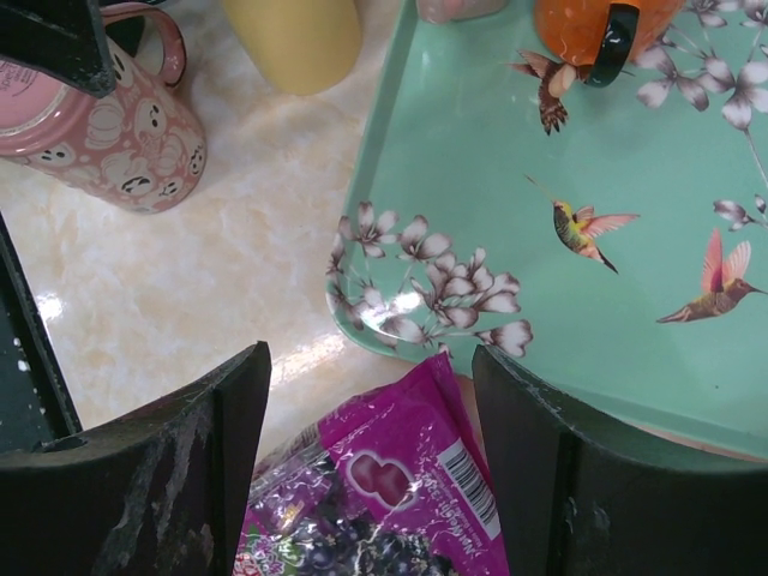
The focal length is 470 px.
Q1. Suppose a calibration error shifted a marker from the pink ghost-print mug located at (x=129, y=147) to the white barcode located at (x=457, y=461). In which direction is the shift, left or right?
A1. right

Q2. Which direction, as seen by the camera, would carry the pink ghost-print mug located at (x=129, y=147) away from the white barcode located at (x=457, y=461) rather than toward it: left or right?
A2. left

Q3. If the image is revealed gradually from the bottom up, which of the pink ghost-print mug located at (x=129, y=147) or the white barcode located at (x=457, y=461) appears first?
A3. the white barcode

